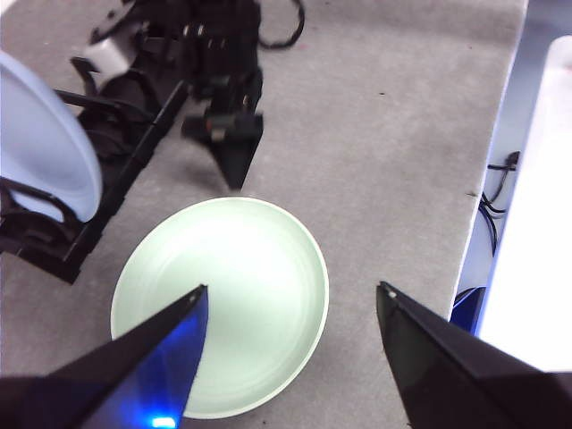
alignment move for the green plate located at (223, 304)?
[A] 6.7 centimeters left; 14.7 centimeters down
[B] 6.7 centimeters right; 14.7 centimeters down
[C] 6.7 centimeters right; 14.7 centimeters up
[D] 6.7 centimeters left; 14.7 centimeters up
A
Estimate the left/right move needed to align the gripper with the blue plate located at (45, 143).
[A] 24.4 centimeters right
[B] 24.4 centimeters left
B
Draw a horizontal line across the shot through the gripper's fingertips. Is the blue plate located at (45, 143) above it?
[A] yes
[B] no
A
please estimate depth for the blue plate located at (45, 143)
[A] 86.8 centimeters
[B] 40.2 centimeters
B
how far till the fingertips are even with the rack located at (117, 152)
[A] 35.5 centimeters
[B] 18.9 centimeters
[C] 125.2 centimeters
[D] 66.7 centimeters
A
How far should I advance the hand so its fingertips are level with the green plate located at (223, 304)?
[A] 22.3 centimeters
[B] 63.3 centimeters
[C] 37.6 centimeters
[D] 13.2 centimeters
A
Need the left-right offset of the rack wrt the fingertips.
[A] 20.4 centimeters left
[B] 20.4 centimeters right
A
